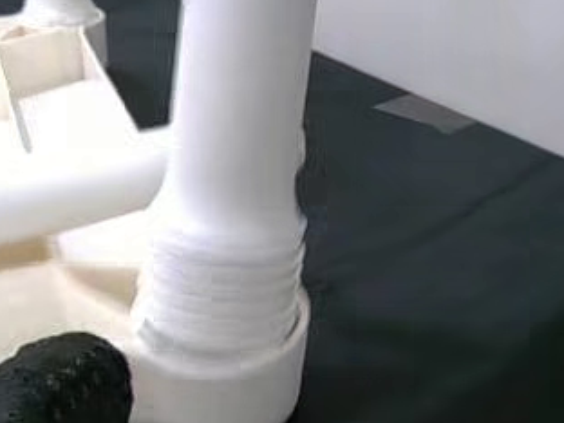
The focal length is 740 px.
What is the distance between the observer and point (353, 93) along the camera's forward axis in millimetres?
489

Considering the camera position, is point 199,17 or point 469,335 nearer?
point 199,17

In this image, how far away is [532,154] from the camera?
417 mm

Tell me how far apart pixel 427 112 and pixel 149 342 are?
11.64 inches

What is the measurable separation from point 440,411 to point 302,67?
120mm

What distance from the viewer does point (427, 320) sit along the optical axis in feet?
0.914

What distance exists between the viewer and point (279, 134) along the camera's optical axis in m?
0.211

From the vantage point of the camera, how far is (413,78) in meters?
0.498

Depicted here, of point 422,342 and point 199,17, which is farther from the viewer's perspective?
point 422,342

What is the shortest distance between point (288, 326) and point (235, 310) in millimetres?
20

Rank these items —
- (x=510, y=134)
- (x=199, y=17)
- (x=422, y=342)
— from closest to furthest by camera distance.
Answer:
(x=199, y=17) < (x=422, y=342) < (x=510, y=134)

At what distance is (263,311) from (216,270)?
2.0 centimetres

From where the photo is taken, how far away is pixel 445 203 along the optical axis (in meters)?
0.364

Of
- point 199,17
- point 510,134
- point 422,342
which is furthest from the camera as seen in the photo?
point 510,134

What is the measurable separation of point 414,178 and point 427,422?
17.5cm

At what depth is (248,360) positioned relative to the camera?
22.0 centimetres

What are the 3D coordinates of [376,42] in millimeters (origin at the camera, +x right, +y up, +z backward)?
(66, 114, -516)

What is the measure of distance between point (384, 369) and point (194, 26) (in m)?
0.128

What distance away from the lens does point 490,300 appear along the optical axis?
0.962ft

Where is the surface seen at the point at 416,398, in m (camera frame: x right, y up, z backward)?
(0.045, -0.063, -0.241)

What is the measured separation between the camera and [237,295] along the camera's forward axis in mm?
215

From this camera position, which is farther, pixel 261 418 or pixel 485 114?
pixel 485 114

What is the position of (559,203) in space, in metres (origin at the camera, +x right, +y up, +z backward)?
(0.140, 0.004, -0.370)
